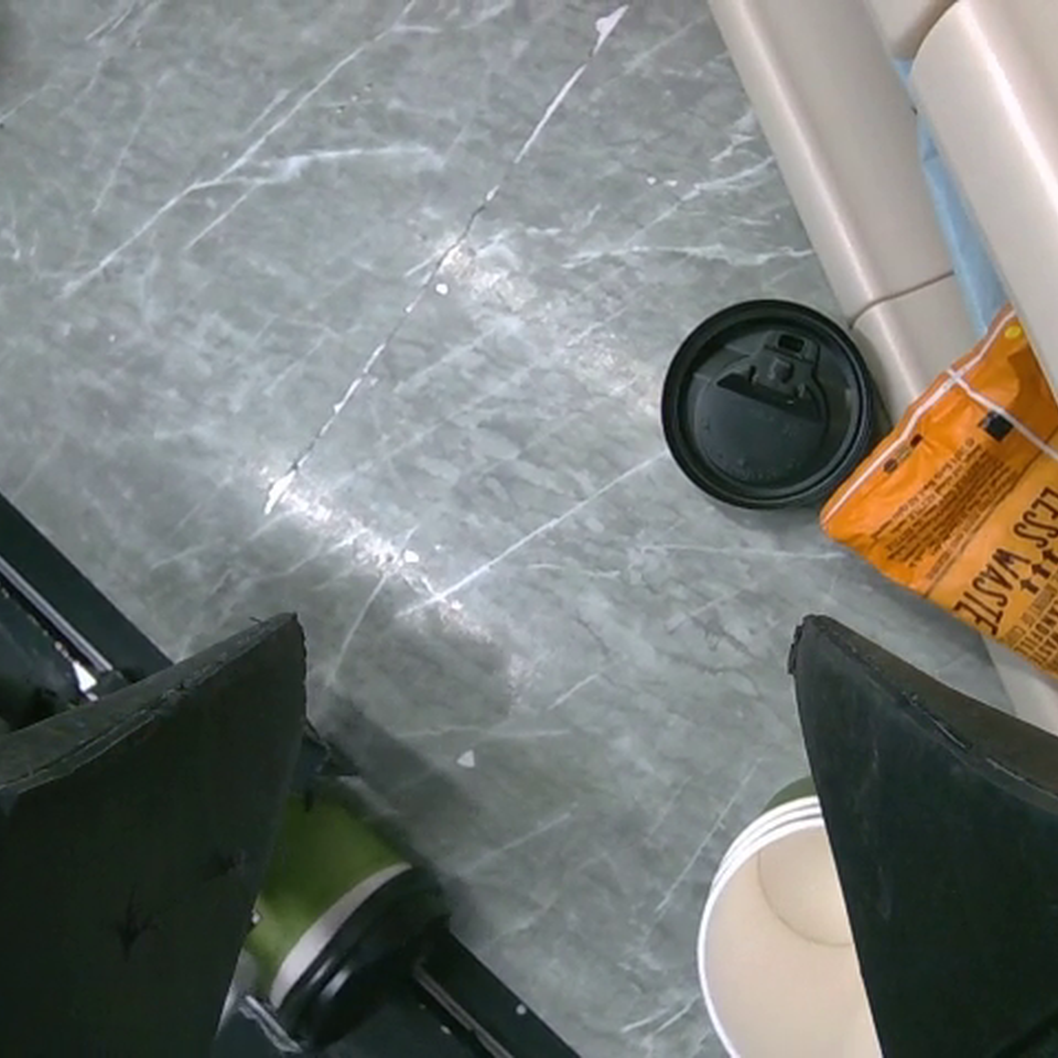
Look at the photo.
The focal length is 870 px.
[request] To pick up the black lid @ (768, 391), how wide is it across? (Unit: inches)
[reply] 3.6 in
